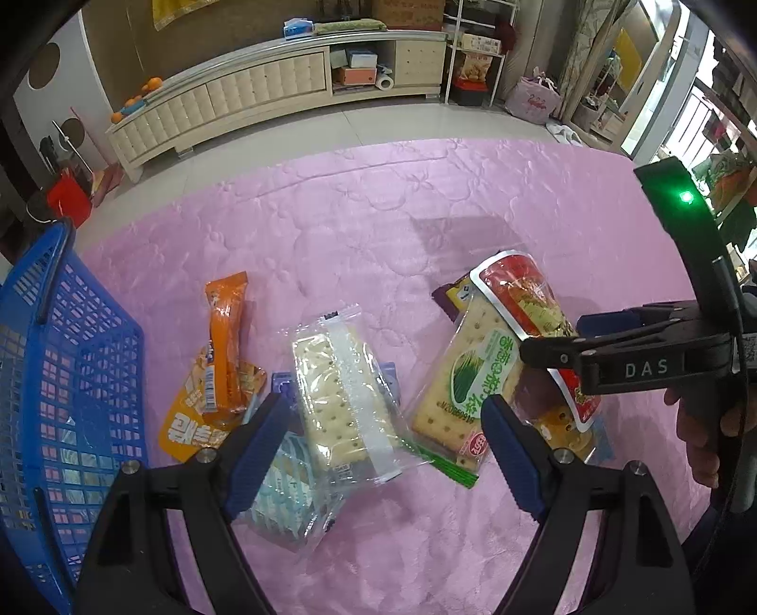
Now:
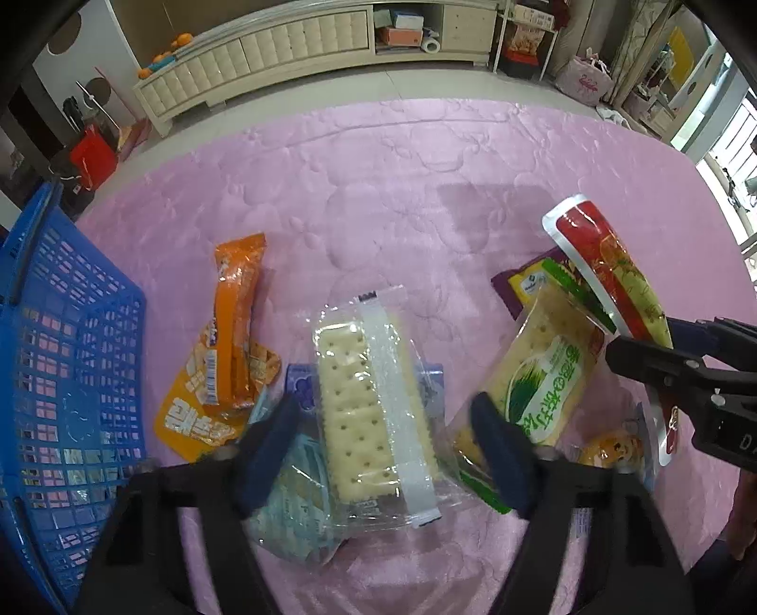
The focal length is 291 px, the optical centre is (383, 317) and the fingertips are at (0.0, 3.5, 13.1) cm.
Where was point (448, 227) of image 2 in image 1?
[394, 256]
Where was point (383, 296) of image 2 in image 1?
[344, 314]
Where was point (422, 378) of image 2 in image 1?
[379, 373]
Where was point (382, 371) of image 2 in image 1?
[346, 368]
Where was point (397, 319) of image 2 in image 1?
[355, 329]
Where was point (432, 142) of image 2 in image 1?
[378, 185]
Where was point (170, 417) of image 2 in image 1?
[173, 429]
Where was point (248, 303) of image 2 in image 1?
[236, 329]
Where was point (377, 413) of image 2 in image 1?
[344, 398]
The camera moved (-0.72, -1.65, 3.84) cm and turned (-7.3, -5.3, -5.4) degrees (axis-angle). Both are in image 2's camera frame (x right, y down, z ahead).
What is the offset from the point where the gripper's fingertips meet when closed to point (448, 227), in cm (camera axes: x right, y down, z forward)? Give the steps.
Match in image 1: (394, 256)
Lens distortion: too large to triangulate
Depth ~ 17.9 cm
Right of the camera ~ 4.2 cm
Down from the camera ~ -5.8 cm
Offset = (right, down, depth) - fingertips = (4.2, -5.8, 17.9) - (0.0, 3.5, 13.1) = (4.2, -9.3, 4.8) cm
Between the fingers? no
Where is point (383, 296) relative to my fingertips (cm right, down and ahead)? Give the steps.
Match in image 1: (344, 314)
Lens distortion: small
With the camera's turn undone = (344, 314) rotated by (7.3, 5.3, 5.4) degrees = (373, 274)
Shift in y = 274 - 296 = -22 px
Pixels from centre = 274 - 317 = -43 px
Depth = (focal length * move down - pixels from centre * move ahead) / shift = (291 * (-1.65) - (-43) * 3.84) / (-22) = (-480.15 - (-165.12)) / (-22) = -315.03 / (-22) = 14.3 cm
Right of the camera = (x - centre x) * depth / focal length = (383 - 383) * 14.3 / 291 = 0.0 cm
Down from the camera = (y - centre y) * depth / focal length = (296 - 317) * 14.3 / 291 = -1.0 cm
Offset = (right, down, depth) - fingertips = (0.0, -1.0, 14.3) - (0.0, 3.5, 13.1) = (0.0, -4.5, 1.2) cm
Between the fingers? no
